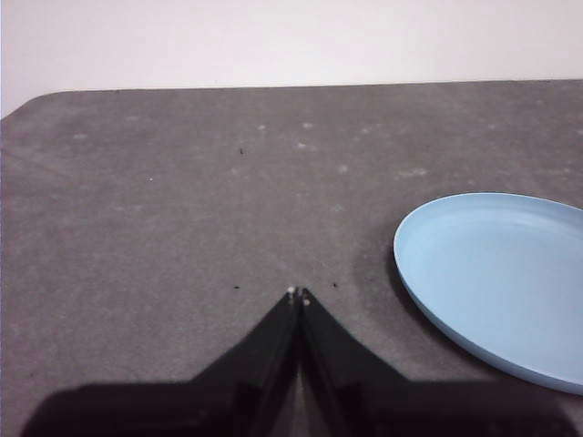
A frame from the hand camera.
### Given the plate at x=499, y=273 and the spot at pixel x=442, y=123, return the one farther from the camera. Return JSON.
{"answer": "spot at pixel x=442, y=123"}

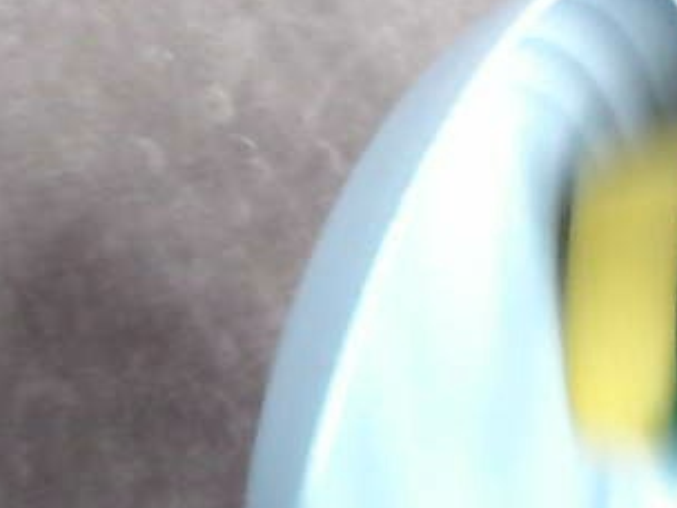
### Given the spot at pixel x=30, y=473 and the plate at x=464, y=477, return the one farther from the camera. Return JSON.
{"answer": "spot at pixel x=30, y=473"}

